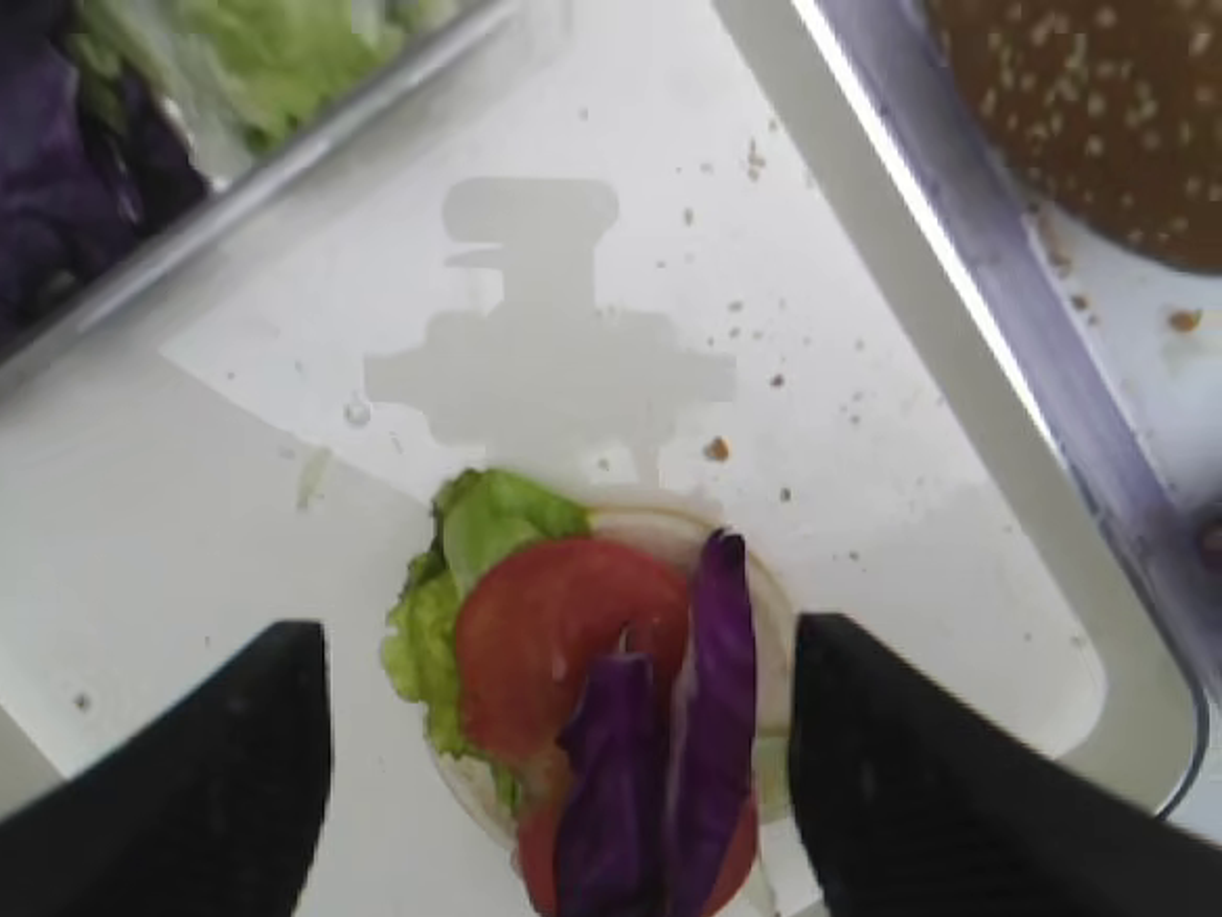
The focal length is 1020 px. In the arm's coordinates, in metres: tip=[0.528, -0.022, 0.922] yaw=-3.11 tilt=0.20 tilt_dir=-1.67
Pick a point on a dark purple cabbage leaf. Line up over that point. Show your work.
Dark purple cabbage leaf: pixel (616, 737)
Where the gripper would land: (540, 486)
Gap right in the picture: about 0.015 m
Gap up in the picture: about -0.045 m
Picture right, in the arm's axes = (cos(yaw), sin(yaw)) = (cos(-3.11), sin(-3.11)) = (-1.000, -0.032)
Picture up, in the arm's axes = (-sin(yaw), cos(yaw)) = (0.032, -1.000)
Move = gap right * picture right + gap up * picture up = 0.015 * (-1.000, -0.032) + (-0.045) * (0.032, -1.000) = (-0.016, 0.045) m
Goal = tip + move = (0.528, -0.022) + (-0.016, 0.045) = (0.512, 0.023) m
Distance to move = sqrt((-0.016)^2 + 0.045^2) = 0.048 m
Lined up to begin with (within 0.02 m)? 0.048 >= 0.02, so no
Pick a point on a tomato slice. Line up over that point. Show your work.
Tomato slice: pixel (555, 608)
Where the gripper would land: (540, 486)
Gap right in the picture: about 0.002 m
Gap up in the picture: about -0.021 m
Picture right, in the arm's axes = (cos(yaw), sin(yaw)) = (cos(-3.11), sin(-3.11)) = (-1.000, -0.032)
Picture up, in the arm's axes = (-sin(yaw), cos(yaw)) = (0.032, -1.000)
Move = gap right * picture right + gap up * picture up = 0.002 * (-1.000, -0.032) + (-0.021) * (0.032, -1.000) = (-0.003, 0.021) m
Goal = tip + move = (0.528, -0.022) + (-0.003, 0.021) = (0.525, -0.001) m
Distance to move = sqrt((-0.003)^2 + 0.021^2) = 0.021 m
Lined up to begin with (within 0.02 m)? 0.021 >= 0.02, so no
